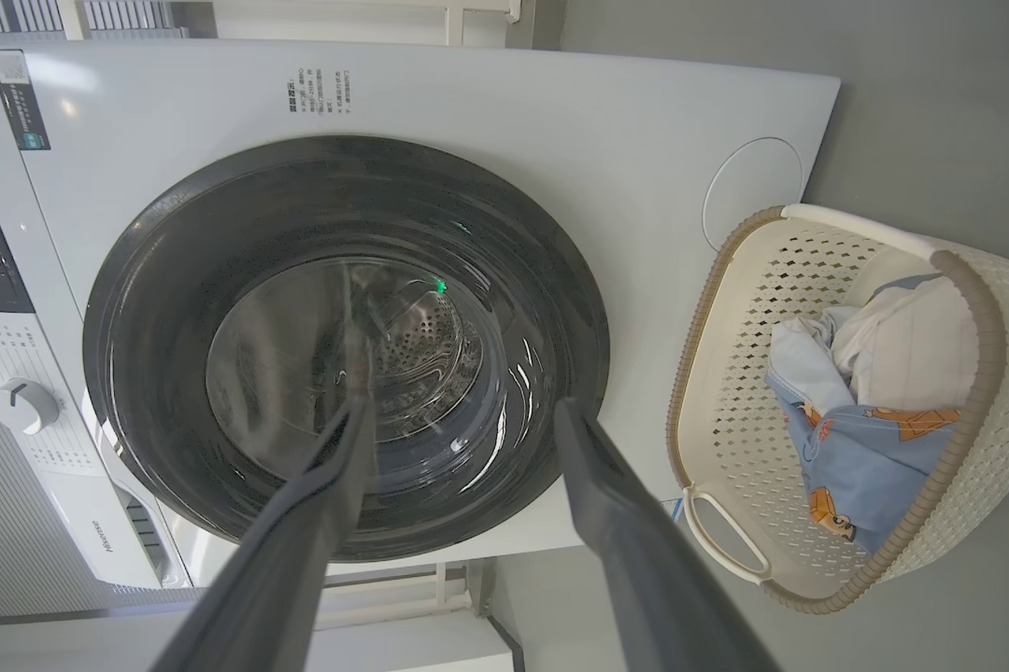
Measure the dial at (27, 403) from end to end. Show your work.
Actual size ≈ 5.3 cm
Opposite edges: (0, 422), (49, 389)
Size in pixels = √((49 - 0)² + (422 - 389)²) = 59 px
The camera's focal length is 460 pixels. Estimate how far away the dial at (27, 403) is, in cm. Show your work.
Depth = focal length × actual size / size in pixels = 460 × 5.3 / 59 = 41.3 cm
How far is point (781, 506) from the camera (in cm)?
41.1
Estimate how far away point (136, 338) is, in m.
0.358
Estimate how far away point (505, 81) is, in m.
0.341
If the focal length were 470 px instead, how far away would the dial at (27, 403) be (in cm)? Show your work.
Depth = focal length × actual size / size in pixels = 470 × 5.3 / 59 = 42.2 cm
